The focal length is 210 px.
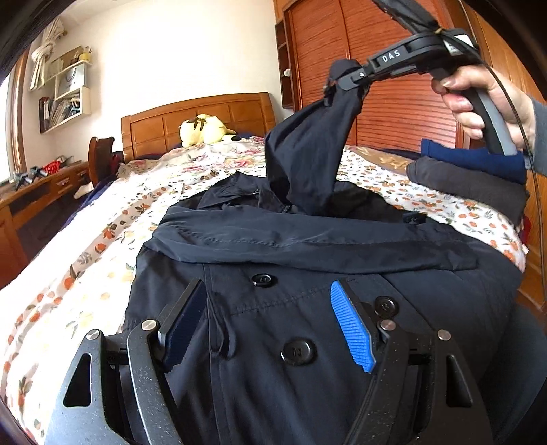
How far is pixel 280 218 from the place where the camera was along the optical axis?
347 millimetres

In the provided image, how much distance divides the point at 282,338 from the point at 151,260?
0.209 meters

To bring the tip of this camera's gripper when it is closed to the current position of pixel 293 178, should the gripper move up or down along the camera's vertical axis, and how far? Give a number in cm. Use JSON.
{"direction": "up", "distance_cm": 10.8}

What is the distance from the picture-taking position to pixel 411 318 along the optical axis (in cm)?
14.2

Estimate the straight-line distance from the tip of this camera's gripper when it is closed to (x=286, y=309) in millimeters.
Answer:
61

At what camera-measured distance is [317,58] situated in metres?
1.132

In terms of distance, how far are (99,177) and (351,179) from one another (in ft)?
4.488

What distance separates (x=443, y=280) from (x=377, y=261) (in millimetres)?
86

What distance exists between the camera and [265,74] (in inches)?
66.48

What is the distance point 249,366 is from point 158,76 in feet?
7.100

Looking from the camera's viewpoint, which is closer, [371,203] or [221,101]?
[371,203]

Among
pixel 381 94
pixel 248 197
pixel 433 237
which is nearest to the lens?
pixel 433 237

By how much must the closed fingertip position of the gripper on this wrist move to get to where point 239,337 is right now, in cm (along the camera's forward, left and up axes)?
(2.1, 2.3, -5.0)

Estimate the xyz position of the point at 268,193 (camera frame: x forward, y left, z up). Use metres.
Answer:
(0.468, -0.001, 0.083)

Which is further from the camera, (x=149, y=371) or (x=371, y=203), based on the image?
(x=371, y=203)

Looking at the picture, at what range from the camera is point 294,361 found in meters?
0.128

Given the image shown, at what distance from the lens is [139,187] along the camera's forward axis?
82.5 centimetres

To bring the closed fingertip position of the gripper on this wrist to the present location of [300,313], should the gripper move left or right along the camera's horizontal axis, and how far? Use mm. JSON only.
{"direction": "right", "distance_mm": 28}

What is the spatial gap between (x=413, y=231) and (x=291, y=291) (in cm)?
18.1

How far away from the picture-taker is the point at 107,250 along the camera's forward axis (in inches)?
13.15

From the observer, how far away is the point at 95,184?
95.2 cm

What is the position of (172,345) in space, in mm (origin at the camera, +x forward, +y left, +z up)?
(68, 38, -45)

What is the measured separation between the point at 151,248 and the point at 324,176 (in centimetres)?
27.8

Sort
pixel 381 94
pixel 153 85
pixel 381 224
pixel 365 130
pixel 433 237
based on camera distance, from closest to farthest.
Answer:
pixel 433 237, pixel 381 224, pixel 381 94, pixel 365 130, pixel 153 85

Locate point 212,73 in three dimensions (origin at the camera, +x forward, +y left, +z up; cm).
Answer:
(152.7, 51.9, 145.9)

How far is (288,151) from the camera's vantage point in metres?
0.277
